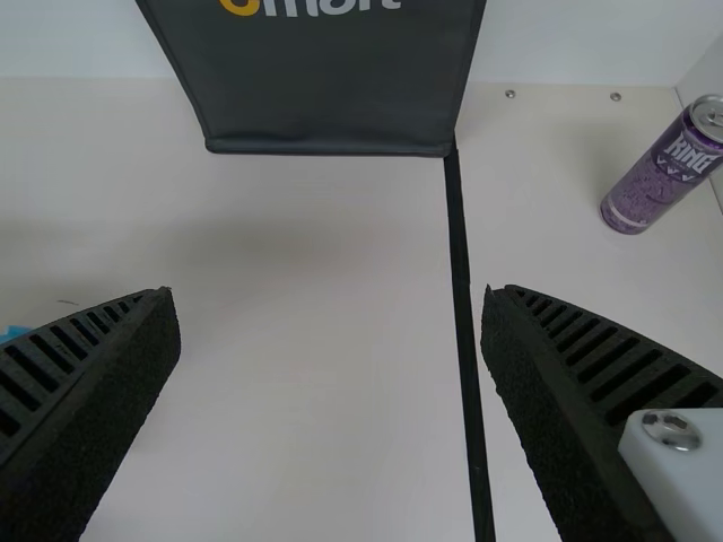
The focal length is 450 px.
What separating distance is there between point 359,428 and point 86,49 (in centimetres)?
56.6

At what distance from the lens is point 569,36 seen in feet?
1.757

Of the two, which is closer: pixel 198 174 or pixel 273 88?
pixel 273 88

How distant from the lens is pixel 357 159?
53.8cm

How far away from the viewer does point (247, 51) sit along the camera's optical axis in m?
0.416

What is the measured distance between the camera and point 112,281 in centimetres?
46.9

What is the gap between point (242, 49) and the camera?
413 millimetres

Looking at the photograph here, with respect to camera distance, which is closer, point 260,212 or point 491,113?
point 260,212

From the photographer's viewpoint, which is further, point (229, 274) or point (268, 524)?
point (229, 274)

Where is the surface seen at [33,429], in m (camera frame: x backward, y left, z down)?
(-0.067, 0.050, 0.024)

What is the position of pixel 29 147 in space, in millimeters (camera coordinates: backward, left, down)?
(-542, 411, -152)

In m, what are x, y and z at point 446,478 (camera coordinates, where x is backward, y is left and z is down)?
(-0.395, -0.075, 0.186)

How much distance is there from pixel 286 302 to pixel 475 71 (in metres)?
0.394

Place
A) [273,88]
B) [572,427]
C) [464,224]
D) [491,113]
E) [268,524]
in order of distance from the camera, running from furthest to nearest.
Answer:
1. [491,113]
2. [464,224]
3. [273,88]
4. [268,524]
5. [572,427]

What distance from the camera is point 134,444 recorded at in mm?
401

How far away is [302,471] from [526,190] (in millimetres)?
393

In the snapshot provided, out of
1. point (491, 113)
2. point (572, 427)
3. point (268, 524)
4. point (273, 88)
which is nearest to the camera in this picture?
point (572, 427)

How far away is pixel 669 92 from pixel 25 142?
0.840 meters

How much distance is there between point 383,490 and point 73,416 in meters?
0.368

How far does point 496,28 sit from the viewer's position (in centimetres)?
52.8

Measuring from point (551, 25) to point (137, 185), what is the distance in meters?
0.527

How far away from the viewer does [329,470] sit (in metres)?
0.396

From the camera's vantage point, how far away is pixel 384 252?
48.7 centimetres
